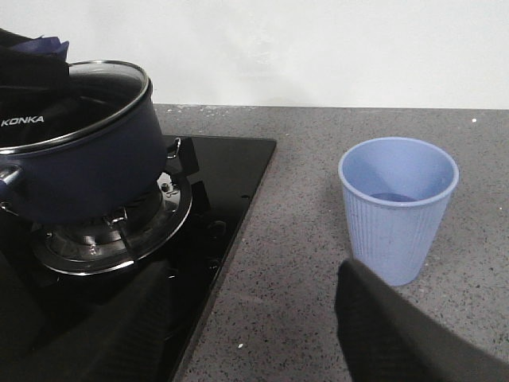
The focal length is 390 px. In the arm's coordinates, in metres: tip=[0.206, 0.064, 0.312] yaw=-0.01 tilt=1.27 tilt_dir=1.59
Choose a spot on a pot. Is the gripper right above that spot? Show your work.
Pot: pixel (75, 163)
Going straight down, the gripper lands: below the image
Gap right in the image ≈ -0.150 m
Gap up in the image ≈ 0.183 m
Image right, in the arm's axes = (cos(yaw), sin(yaw)) = (cos(-0.01), sin(-0.01)) = (1.000, -0.010)
Image up, in the arm's axes = (-sin(yaw), cos(yaw)) = (0.010, 1.000)
Move = gap right × image right + gap up × image up = -0.150 × (1.000, -0.010) + 0.183 × (0.010, 1.000) = (-0.148, 0.184) m
Target = tip + move = (0.206, 0.064) + (-0.148, 0.184) = (0.058, 0.248) m
Distance to move = √((-0.148)² + 0.184²) = 0.236 m
Lined up (within 0.02 m)? 0.236 ≥ 0.02, so no
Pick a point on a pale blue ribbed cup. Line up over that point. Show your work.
Pale blue ribbed cup: pixel (398, 207)
Going straight down, the gripper lands: below the image
Gap right in the image ≈ 0.086 m
Gap up in the image ≈ 0.124 m
Image right, in the arm's axes = (cos(yaw), sin(yaw)) = (cos(-0.01), sin(-0.01)) = (1.000, -0.010)
Image up, in the arm's axes = (-sin(yaw), cos(yaw)) = (0.010, 1.000)
Move = gap right × image right + gap up × image up = 0.086 × (1.000, -0.010) + 0.124 × (0.010, 1.000) = (0.087, 0.123) m
Target = tip + move = (0.206, 0.064) + (0.087, 0.123) = (0.293, 0.187) m
Distance to move = √(0.087² + 0.123²) = 0.151 m
Lined up before moving (within 0.02 m)? 0.151 ≥ 0.02, so no
